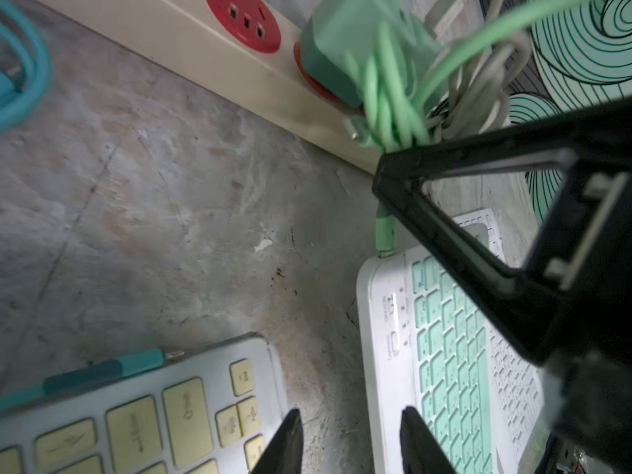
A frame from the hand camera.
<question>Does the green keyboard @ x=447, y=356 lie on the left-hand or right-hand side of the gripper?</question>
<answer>right</answer>
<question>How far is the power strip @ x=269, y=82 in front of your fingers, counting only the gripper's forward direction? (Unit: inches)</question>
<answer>4</answer>
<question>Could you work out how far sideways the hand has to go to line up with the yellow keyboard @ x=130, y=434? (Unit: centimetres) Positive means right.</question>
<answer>-8</answer>
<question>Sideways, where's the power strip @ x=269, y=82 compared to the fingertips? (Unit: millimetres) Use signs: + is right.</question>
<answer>-43</answer>
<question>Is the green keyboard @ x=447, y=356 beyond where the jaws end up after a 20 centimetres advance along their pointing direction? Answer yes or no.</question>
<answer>no</answer>
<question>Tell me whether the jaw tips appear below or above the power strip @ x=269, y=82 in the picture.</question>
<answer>below</answer>
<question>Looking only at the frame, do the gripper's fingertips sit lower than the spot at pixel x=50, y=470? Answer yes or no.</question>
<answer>no</answer>
